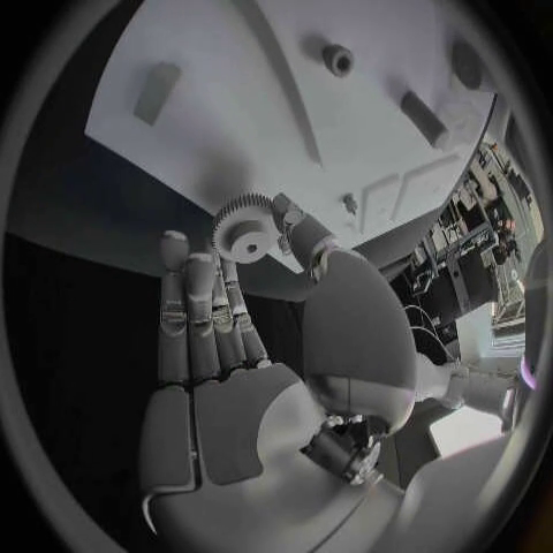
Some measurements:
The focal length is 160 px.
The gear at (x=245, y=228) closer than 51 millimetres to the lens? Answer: Nope
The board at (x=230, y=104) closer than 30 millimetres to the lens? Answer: Nope
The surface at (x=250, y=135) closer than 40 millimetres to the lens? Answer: Nope
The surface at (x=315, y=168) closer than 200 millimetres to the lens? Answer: Yep
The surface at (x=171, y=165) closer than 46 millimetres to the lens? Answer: Nope
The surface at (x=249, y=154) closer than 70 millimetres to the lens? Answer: Nope
